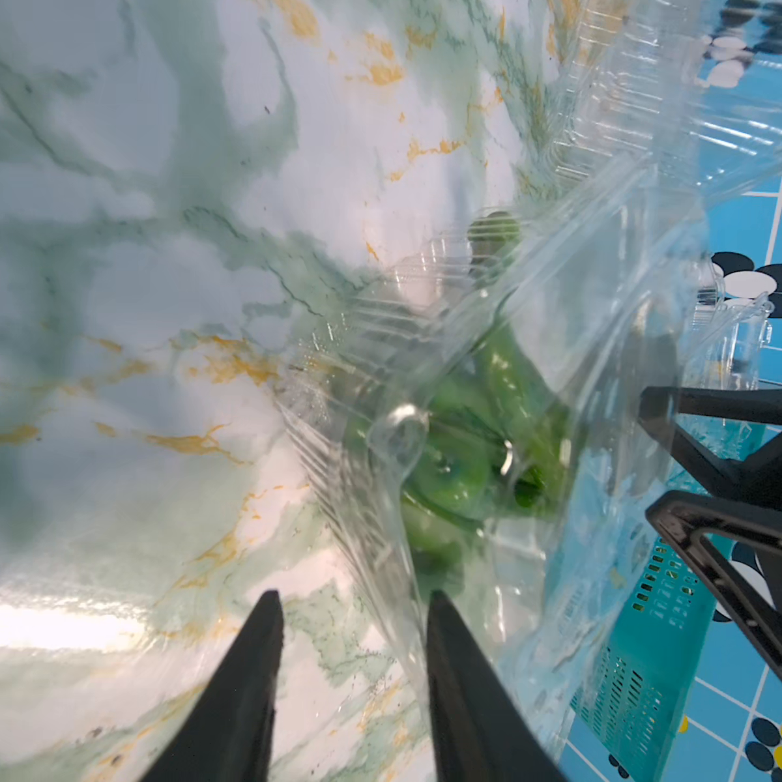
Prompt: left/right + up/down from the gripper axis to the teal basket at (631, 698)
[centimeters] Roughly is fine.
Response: 25 centimeters right, 33 centimeters down.

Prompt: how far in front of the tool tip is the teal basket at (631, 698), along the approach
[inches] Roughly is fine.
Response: 6 inches.

